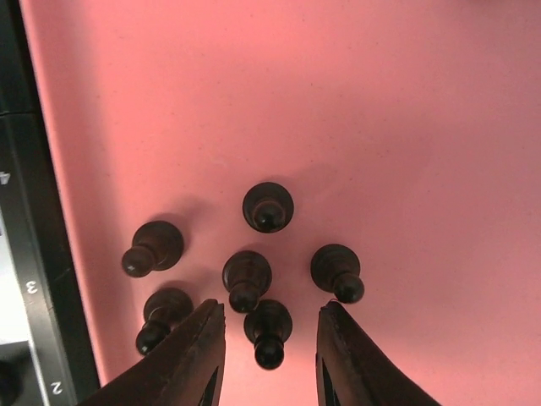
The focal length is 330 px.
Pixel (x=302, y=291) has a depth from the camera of 109 mm.
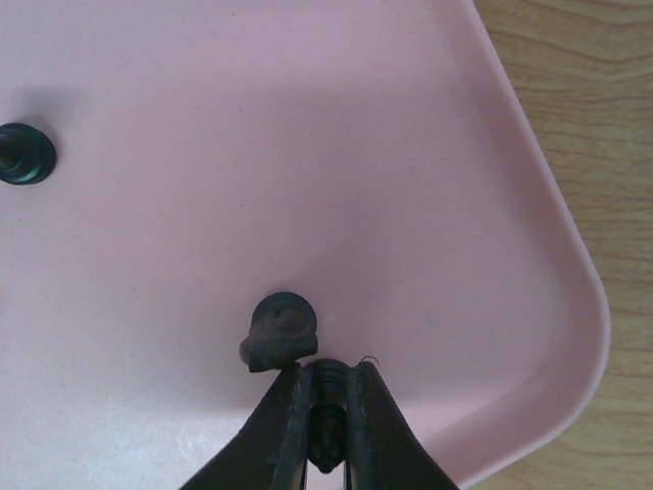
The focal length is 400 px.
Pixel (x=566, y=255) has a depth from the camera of 109 mm.
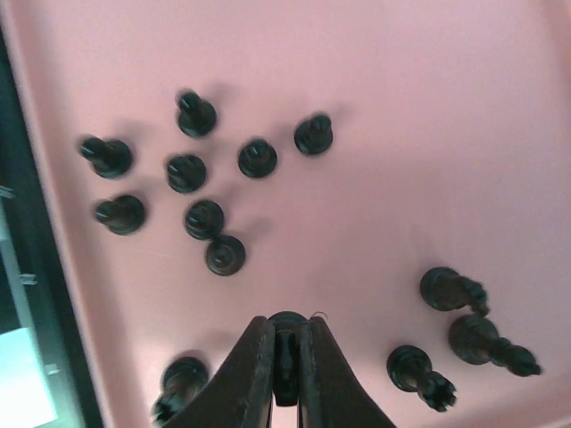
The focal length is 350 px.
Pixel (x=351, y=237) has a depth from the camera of 142 mm.
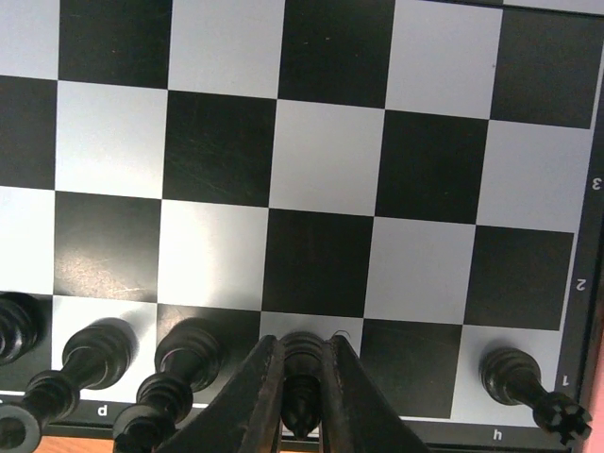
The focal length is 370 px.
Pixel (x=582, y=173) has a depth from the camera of 112 mm.
